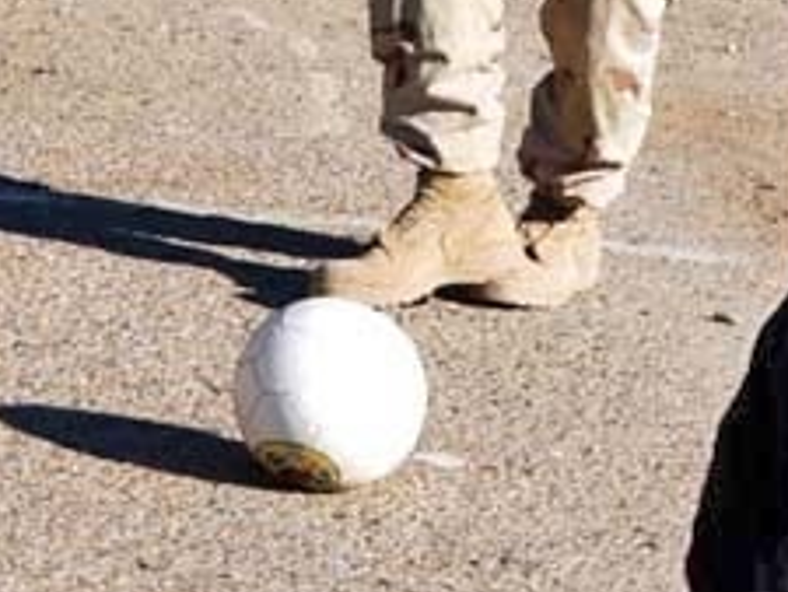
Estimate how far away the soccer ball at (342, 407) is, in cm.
563.3
